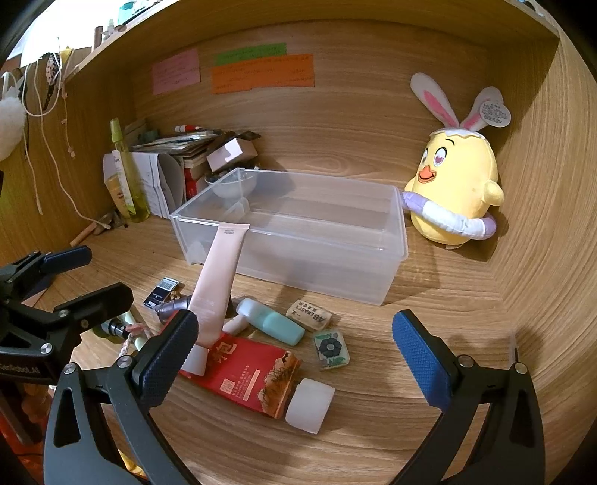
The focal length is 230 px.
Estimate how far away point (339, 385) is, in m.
0.166
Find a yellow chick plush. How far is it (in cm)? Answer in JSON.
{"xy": [455, 194], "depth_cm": 23.3}
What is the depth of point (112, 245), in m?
0.335
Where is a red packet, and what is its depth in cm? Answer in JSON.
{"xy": [246, 377], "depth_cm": 15.1}
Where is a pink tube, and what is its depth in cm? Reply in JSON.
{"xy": [218, 283], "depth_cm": 18.8}
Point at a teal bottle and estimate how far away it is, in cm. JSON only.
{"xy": [274, 324], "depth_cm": 20.6}
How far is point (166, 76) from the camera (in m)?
0.358
